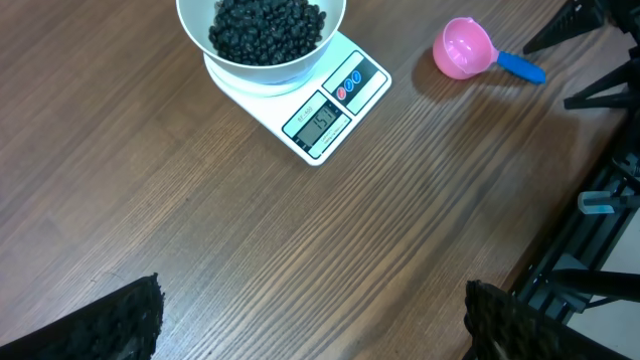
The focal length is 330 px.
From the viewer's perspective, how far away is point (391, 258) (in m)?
0.376

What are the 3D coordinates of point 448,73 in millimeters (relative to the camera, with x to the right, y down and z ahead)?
(160, -133, 407)

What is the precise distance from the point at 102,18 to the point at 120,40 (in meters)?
0.041

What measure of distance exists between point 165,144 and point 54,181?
13.1 cm

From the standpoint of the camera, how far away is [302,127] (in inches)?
14.98

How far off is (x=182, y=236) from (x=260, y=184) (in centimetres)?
10.5

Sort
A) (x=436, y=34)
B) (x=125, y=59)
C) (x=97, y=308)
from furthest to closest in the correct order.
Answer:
(x=436, y=34)
(x=125, y=59)
(x=97, y=308)

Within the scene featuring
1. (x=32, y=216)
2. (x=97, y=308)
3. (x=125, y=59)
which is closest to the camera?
(x=97, y=308)

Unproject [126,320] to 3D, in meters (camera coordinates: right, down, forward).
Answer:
(-0.047, 0.034, 0.079)

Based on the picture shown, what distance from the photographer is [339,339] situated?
356mm

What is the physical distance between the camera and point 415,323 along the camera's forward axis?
1.191 feet

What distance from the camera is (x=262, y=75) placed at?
1.057 feet

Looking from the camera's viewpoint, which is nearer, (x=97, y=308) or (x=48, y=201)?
(x=97, y=308)

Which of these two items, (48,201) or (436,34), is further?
(436,34)

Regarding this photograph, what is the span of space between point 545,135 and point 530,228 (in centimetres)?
12.6

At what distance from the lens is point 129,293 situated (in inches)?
3.16

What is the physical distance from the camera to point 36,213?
36.6 centimetres

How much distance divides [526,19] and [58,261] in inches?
26.19

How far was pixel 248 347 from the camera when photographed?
349 mm

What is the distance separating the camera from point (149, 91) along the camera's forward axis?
403 millimetres

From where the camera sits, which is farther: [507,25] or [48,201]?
[507,25]

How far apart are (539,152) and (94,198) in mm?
545

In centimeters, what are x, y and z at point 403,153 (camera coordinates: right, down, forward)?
(10.2, -3.3, 40.3)
